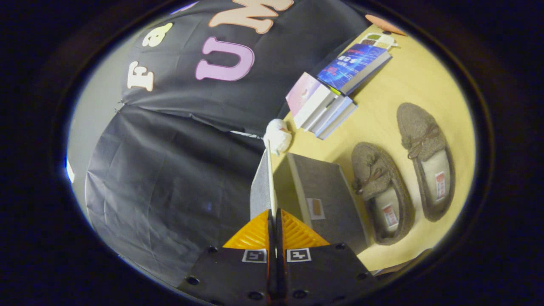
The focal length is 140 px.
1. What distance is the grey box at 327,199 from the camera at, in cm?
Estimated at 21.5 centimetres.
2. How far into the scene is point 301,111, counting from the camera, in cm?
The camera is 40.6 centimetres from point 301,111.
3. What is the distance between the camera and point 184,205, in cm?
It's 54.0 centimetres away.
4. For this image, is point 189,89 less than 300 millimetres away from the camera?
No.
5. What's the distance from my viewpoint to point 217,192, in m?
About 0.660 metres.
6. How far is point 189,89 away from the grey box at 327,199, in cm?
I'd say 93.1 centimetres.
